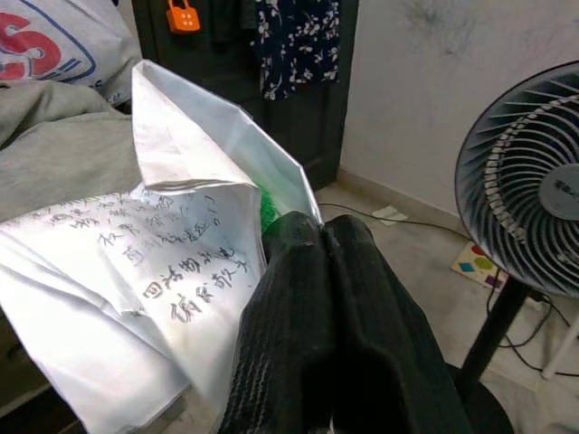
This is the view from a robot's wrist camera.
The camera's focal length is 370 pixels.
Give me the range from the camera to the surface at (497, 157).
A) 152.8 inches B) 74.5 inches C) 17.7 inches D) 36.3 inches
C) 17.7 inches
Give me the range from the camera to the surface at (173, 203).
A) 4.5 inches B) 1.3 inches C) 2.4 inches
A) 4.5 inches
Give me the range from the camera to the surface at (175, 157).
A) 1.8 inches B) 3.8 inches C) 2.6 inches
B) 3.8 inches
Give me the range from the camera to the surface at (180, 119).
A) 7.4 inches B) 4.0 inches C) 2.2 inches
B) 4.0 inches
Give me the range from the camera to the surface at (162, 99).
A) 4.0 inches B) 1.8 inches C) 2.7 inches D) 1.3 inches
A) 4.0 inches
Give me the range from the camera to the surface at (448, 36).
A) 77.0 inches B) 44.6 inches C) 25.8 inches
B) 44.6 inches
